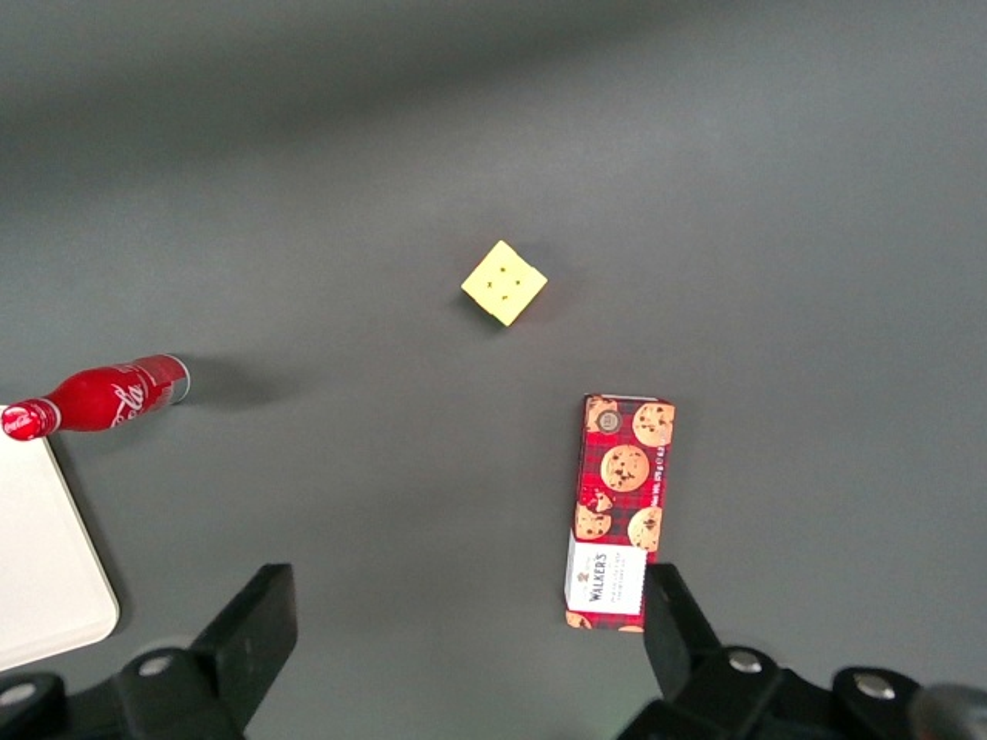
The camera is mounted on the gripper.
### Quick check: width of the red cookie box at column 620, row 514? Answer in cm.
8.6 cm

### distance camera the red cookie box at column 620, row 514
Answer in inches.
23.5 in

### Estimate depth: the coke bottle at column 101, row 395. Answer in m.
0.477 m

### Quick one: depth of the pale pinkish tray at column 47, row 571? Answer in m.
0.622 m

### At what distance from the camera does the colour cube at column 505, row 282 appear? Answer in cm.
54.5 cm

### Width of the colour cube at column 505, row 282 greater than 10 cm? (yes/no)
No

